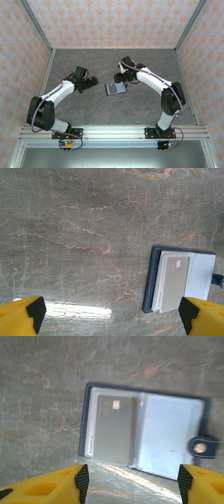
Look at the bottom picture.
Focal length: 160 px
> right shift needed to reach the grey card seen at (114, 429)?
No.
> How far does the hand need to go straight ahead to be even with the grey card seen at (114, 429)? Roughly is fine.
4 in.
